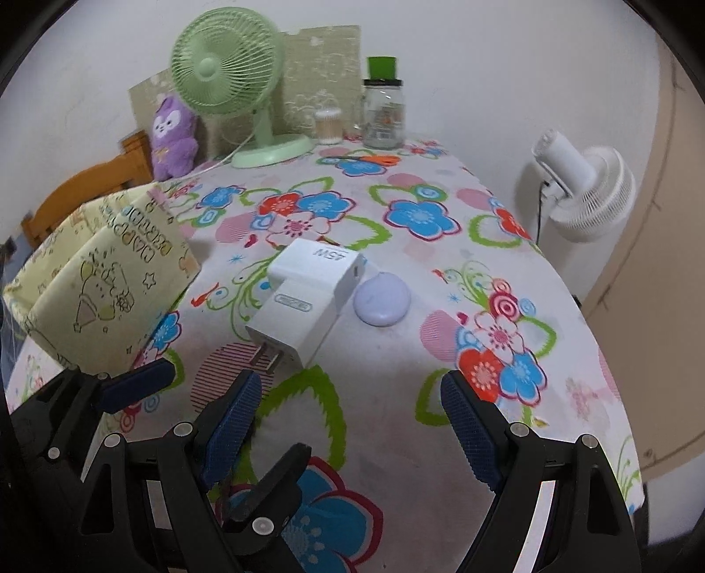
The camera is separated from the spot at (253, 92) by 12.3 inches.
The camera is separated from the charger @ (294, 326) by 6.0 inches.
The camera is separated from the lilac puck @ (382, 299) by 7.2 inches.
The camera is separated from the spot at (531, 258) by 8.6 inches.
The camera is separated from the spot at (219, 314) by 7.6 inches.
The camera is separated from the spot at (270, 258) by 9.2 inches.
